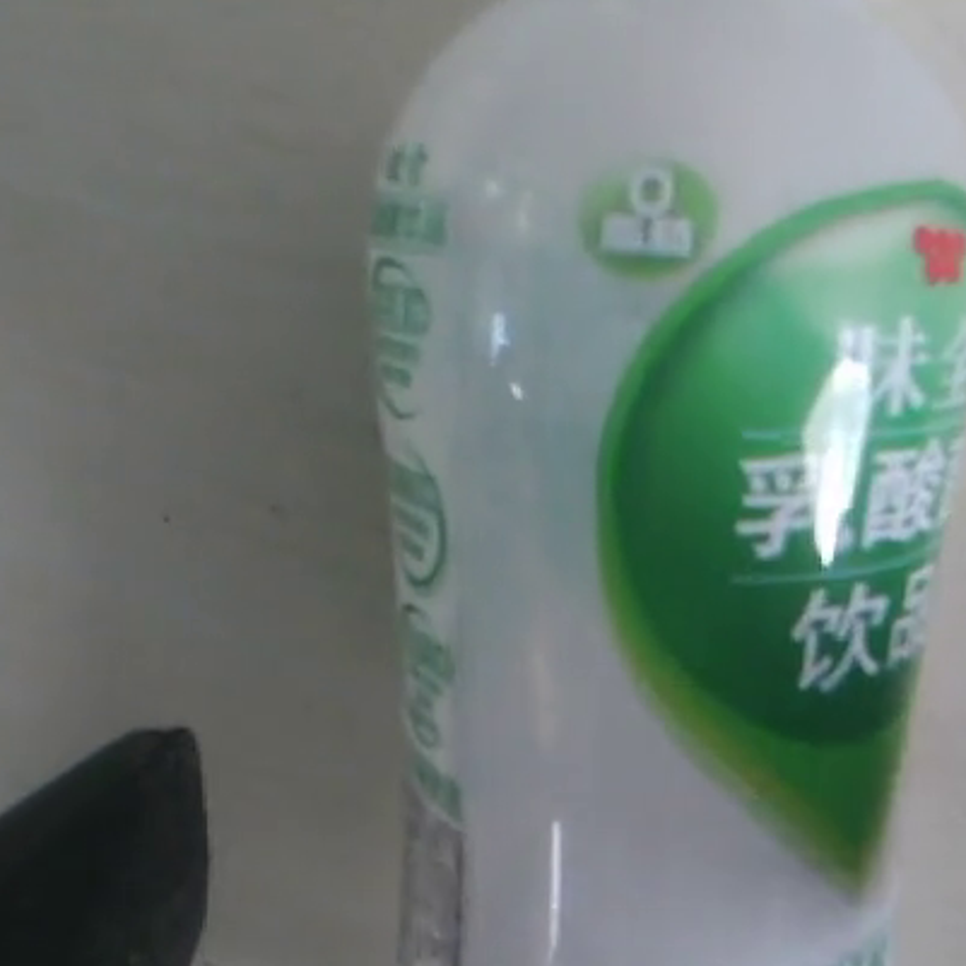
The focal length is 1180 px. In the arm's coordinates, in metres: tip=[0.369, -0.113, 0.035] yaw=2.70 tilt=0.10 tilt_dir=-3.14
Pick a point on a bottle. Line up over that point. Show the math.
Bottle: pixel (651, 588)
Spot straight below the gripper: (637, 824)
Error right in the picture: about 0.000 m
Error up in the picture: about 0.028 m
Picture right, in the arm's axes = (cos(yaw), sin(yaw)) = (cos(2.70), sin(2.70)) = (-0.904, 0.427)
Picture up, in the arm's axes = (-sin(yaw), cos(yaw)) = (-0.427, -0.904)
Move = error right * picture right + error up * picture up = 0.000 * (-0.904, 0.427) + 0.028 * (-0.427, -0.904) = (-0.012, -0.025) m
New position = tip + move = (0.369, -0.113) + (-0.012, -0.025) = (0.357, -0.138) m
Distance to move = sqrt((-0.012)^2 + (-0.025)^2) = 0.028 m
Lined up to begin with (within 0.02 m)? 0.028 >= 0.02, so no
